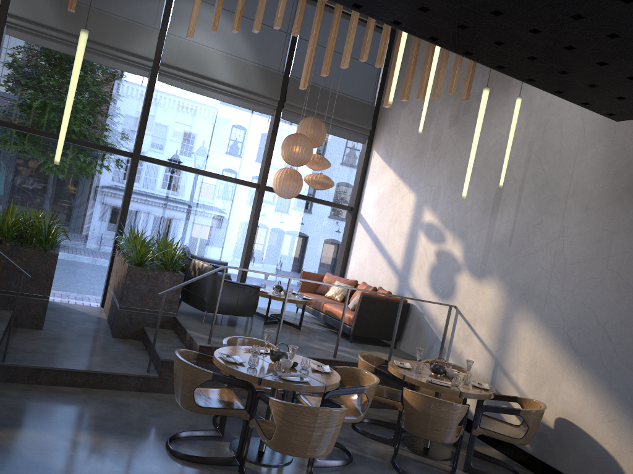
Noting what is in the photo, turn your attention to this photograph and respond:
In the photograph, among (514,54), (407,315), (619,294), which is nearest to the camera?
(514,54)

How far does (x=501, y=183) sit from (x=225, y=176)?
181 inches

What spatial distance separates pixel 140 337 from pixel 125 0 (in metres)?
4.97

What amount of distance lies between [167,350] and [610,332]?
4.43 metres

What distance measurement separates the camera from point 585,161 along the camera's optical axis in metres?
5.75

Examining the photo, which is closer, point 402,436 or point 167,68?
point 402,436

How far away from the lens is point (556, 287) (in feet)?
18.9

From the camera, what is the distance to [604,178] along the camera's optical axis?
550cm

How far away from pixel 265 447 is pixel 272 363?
709 mm

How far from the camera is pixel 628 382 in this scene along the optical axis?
488 cm

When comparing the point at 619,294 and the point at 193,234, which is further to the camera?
the point at 193,234

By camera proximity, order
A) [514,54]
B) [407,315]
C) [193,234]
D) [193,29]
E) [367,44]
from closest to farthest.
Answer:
[514,54] < [193,29] < [367,44] < [407,315] < [193,234]

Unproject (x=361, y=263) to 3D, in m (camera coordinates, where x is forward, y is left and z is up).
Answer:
(9.49, -0.79, -0.47)

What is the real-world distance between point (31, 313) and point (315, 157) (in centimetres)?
440

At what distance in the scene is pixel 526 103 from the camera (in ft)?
21.9

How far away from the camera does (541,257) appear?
6029 mm

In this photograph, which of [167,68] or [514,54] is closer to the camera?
[514,54]

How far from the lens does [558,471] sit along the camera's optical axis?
17.4ft

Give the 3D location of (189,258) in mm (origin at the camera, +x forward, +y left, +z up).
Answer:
(7993, 1852, -320)

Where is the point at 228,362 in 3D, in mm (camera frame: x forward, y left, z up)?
(4386, 705, -1007)

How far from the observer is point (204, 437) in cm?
471

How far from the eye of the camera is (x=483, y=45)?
3.48ft

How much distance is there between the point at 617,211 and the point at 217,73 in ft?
20.0
